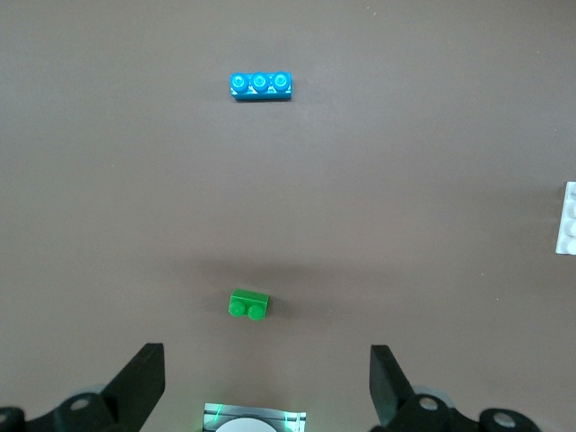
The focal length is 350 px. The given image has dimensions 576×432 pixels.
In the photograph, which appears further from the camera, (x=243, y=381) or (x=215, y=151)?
(x=243, y=381)

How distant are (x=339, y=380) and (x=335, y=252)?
24.6cm

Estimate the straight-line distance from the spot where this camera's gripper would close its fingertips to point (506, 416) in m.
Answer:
0.098

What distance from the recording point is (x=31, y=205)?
0.605m

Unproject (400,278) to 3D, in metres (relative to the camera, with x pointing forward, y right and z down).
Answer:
(0.622, 0.197, 0.105)

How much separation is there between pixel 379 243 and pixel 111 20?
0.579m

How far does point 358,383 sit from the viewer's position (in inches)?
25.68

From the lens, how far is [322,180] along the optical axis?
59.7 centimetres

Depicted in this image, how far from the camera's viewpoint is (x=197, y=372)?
0.651 meters

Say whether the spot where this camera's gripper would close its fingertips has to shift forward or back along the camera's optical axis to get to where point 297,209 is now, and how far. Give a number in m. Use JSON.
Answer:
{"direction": "forward", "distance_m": 0.440}

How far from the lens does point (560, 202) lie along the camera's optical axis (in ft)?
1.969

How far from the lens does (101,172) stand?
596 mm

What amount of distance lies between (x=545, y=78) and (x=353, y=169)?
0.348m

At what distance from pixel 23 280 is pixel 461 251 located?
786 millimetres

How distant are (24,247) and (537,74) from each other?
0.929 metres

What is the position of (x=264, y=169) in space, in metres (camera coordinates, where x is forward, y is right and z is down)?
(0.595, -0.045, -0.086)

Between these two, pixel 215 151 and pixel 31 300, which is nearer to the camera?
pixel 215 151

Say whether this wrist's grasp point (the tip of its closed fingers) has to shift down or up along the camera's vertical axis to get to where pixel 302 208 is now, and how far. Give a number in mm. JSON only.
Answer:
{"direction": "up", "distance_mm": 82}

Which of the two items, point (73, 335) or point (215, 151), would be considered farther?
point (73, 335)

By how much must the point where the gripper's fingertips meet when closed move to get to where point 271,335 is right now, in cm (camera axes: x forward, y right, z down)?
(47.5, -2.5, 14.9)

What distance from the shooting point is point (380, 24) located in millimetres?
560

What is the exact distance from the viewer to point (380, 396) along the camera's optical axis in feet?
0.437

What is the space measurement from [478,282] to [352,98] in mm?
394

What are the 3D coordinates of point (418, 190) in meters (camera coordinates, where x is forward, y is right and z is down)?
(0.599, 0.220, -0.051)

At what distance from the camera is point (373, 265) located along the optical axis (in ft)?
2.030
